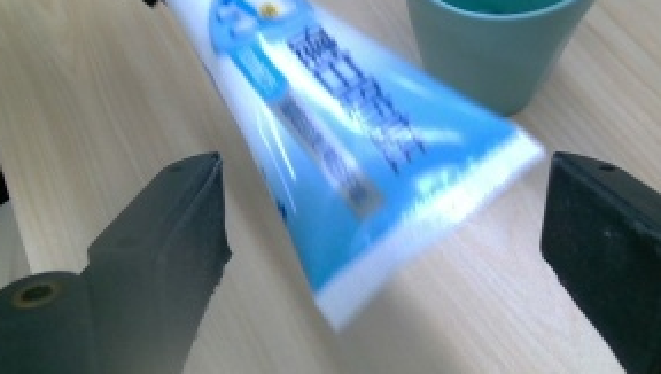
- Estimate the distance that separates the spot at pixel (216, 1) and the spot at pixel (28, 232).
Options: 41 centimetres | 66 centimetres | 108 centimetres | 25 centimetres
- 25 centimetres
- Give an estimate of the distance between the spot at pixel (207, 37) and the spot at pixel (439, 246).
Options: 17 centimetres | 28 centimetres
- 17 centimetres
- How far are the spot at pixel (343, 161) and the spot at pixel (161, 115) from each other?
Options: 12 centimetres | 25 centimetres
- 25 centimetres
